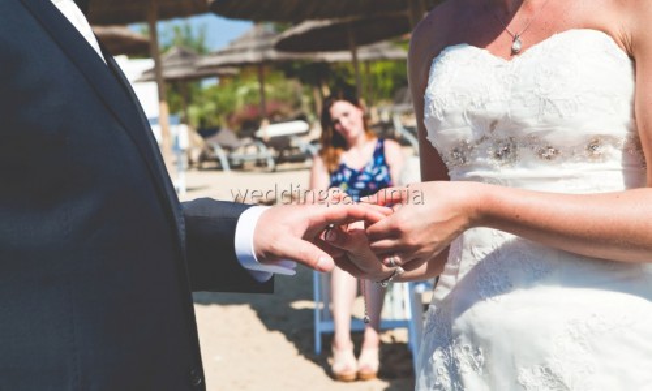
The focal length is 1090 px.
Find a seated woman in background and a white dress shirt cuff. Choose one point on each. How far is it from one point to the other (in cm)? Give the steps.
Seated woman in background: pixel (357, 180), depth ≈ 406.3 cm
White dress shirt cuff: pixel (249, 252), depth ≈ 158.5 cm
Gap across the image ≈ 26.9 cm
Depth gap = 406.3 - 158.5 = 247.8 cm
Total distance = √(gap across the image² + depth gap²) = √(26.9² + 247.8²) = 249.3 cm
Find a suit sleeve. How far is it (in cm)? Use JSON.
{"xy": [217, 248], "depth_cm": 161.9}
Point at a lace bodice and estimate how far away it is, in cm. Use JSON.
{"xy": [536, 114], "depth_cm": 164.2}
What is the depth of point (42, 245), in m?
1.333
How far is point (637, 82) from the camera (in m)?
1.560
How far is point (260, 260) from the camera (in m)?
1.578
